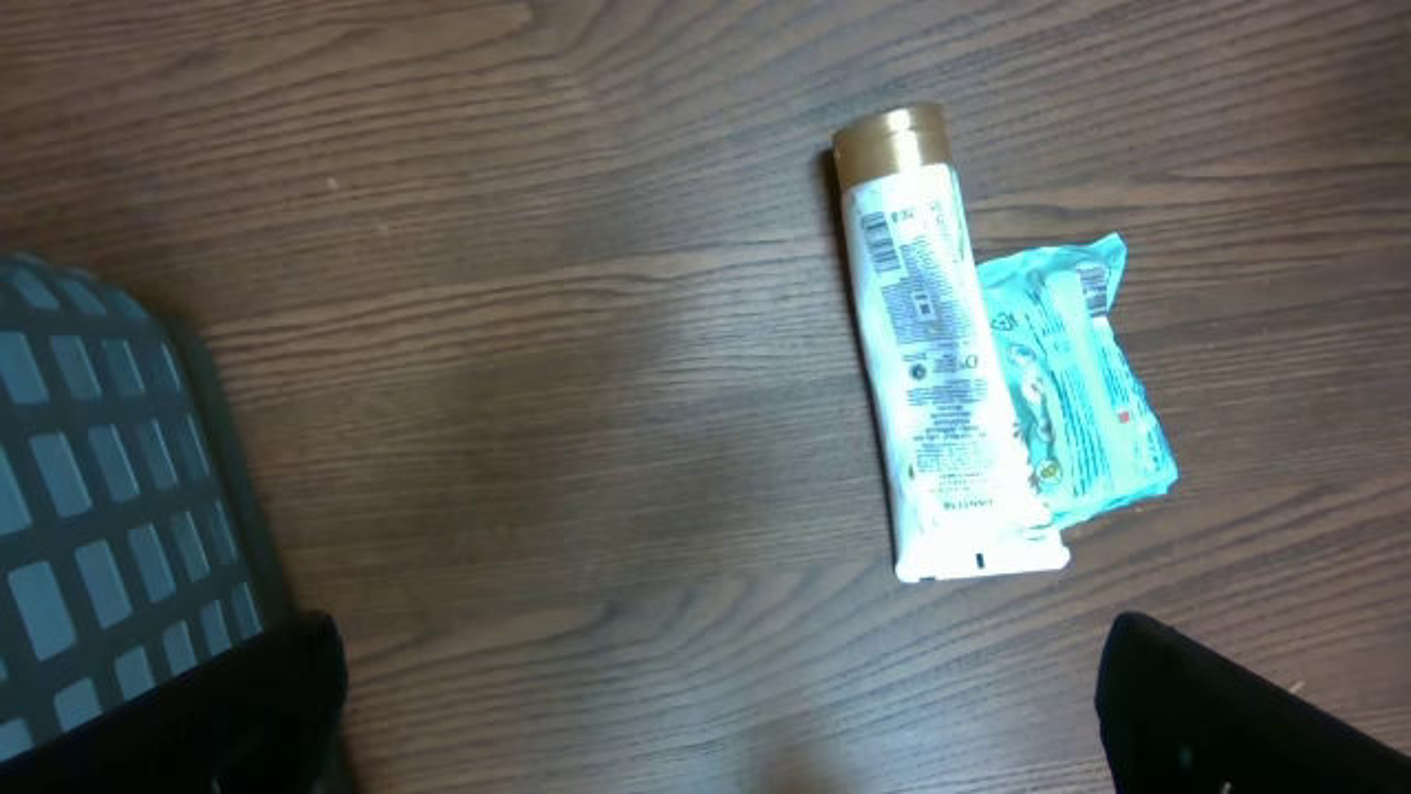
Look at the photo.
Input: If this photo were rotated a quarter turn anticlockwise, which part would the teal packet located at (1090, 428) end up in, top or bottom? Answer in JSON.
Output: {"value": "top"}
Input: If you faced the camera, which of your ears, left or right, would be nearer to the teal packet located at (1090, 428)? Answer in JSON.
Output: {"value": "left"}
